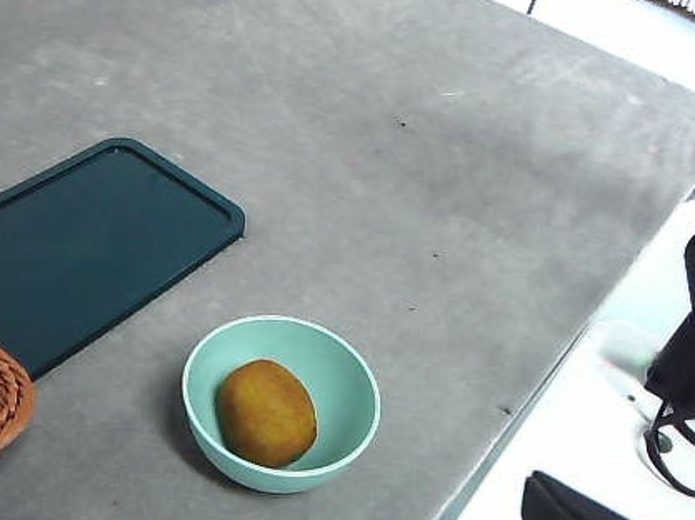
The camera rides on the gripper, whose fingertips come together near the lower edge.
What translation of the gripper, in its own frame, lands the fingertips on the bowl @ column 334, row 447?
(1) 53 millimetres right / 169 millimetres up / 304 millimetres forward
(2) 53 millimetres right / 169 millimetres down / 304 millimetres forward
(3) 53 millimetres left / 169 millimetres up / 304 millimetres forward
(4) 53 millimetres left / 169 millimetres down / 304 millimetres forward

2

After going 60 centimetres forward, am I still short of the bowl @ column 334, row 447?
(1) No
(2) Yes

1

